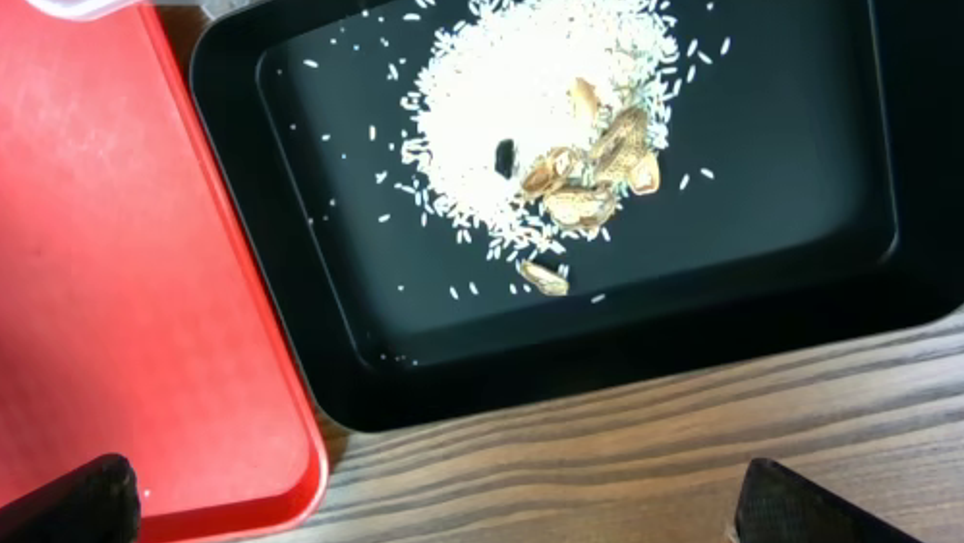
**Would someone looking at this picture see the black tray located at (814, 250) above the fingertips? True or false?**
true

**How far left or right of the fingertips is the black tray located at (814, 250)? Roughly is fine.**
right: 0.16 metres

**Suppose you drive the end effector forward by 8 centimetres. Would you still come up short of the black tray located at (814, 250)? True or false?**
true

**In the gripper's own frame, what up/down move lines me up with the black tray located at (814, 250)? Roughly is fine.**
down: 0.04 metres

